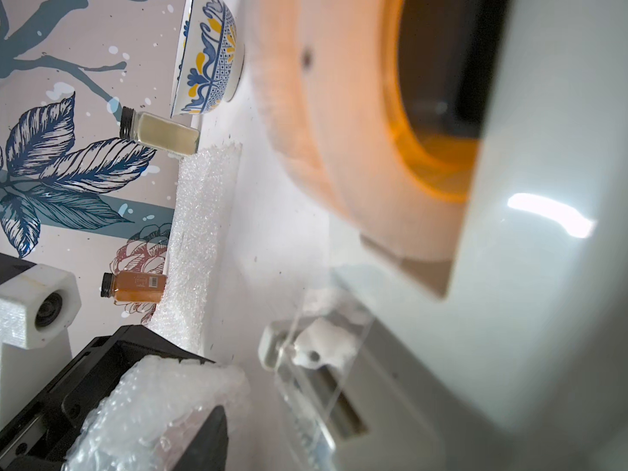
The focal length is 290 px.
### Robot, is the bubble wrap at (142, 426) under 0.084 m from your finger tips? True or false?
True.

